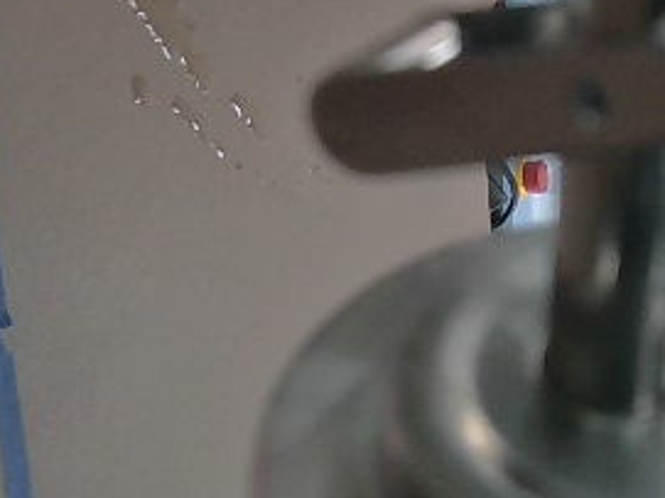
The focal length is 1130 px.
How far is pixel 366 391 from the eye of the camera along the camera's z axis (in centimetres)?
13.6

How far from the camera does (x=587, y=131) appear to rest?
11.1cm

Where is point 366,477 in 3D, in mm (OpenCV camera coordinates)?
(4, 25, 128)

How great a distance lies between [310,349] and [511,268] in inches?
1.09

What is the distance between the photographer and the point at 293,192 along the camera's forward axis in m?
0.484

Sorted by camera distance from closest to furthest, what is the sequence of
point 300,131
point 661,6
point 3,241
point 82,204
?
point 661,6 < point 3,241 < point 82,204 < point 300,131

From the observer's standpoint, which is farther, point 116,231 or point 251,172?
point 251,172

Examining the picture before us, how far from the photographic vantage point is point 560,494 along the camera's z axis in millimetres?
118

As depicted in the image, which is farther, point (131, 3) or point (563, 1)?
point (131, 3)

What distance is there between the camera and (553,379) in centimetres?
12.9

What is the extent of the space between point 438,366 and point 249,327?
327 mm

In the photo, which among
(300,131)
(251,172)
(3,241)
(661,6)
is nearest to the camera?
(661,6)

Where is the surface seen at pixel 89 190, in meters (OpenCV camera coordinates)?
(-0.077, -0.019, 0.371)

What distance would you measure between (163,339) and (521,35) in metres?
0.309

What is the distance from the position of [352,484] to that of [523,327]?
0.028m

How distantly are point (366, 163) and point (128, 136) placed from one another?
27.5 cm

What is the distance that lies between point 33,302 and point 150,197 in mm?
65

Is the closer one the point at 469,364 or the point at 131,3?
the point at 469,364

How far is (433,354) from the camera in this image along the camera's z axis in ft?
0.442

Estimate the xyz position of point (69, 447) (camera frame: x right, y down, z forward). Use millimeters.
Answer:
(-81, 62, 366)

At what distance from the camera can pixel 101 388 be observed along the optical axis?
37.8 cm

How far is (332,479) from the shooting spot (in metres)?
0.129

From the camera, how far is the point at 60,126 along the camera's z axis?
360 millimetres
